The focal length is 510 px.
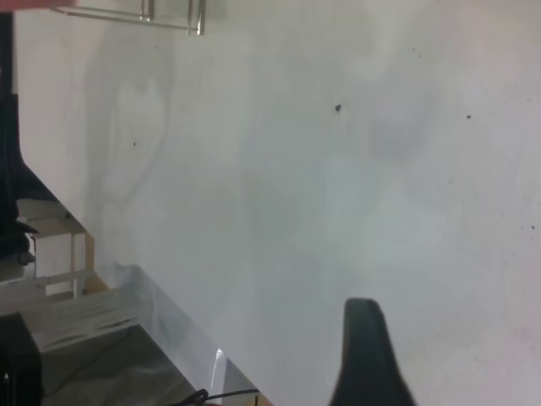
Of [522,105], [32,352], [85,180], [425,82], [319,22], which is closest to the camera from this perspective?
[522,105]

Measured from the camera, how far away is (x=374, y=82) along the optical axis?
292mm

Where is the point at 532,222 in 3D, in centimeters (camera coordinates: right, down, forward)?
(12.0, 0.7, 23.4)

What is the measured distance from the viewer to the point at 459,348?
0.27 metres

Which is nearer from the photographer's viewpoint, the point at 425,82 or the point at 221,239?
the point at 425,82

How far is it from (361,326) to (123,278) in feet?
4.31

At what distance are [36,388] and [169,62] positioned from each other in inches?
14.54

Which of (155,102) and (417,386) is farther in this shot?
(155,102)

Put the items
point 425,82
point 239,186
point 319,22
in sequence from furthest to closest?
point 239,186, point 319,22, point 425,82

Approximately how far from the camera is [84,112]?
63.0 cm

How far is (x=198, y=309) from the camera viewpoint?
0.48 metres

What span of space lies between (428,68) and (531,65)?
51 mm

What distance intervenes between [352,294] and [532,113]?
0.15m

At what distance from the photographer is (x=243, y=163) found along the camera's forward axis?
39.7 centimetres

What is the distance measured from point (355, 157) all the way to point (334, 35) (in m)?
0.07

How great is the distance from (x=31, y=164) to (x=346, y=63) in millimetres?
672

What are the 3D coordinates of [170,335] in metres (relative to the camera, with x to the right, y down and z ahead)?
(-0.230, 0.309, 1.244)

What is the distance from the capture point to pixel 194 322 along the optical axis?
484mm

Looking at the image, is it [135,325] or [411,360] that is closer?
[411,360]

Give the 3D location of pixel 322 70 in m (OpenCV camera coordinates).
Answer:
(0.035, -0.085, 0.321)

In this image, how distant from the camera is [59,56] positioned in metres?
0.67

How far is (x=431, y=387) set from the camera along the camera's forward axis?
11.31 inches

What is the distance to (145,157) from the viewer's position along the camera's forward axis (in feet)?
1.71
